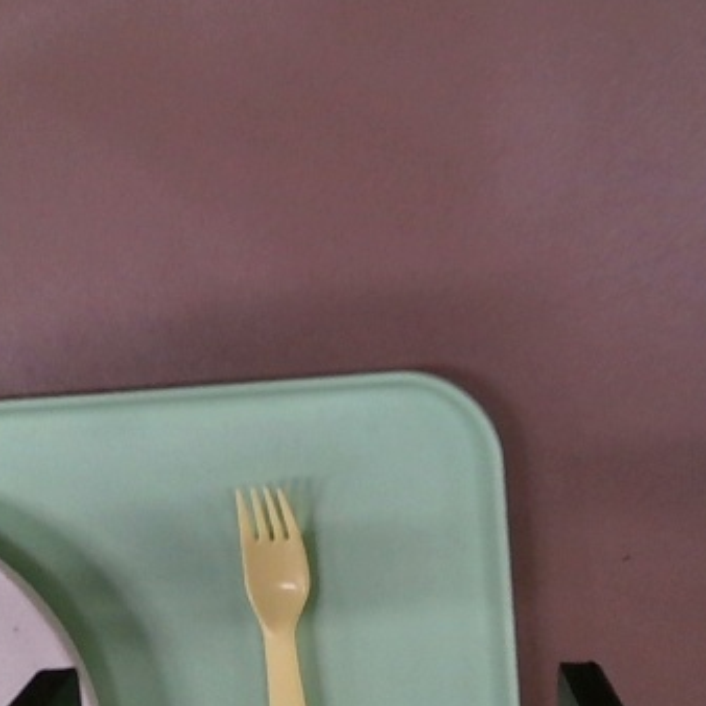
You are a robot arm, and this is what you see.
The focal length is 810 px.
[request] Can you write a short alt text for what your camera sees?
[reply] A yellow fork lies on a pale green tray on a reddish-brown surface, with part of a pale round object at the left edge.
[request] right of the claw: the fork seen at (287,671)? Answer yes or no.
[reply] No
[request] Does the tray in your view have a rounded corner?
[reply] Yes, it does.
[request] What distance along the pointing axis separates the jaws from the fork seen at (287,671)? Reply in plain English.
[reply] In the pointing direction, the distance still to close between the jaws and the fork seen at (287,671) is 14 cm.
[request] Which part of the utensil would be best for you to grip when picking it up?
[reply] Its handle, not the tines.
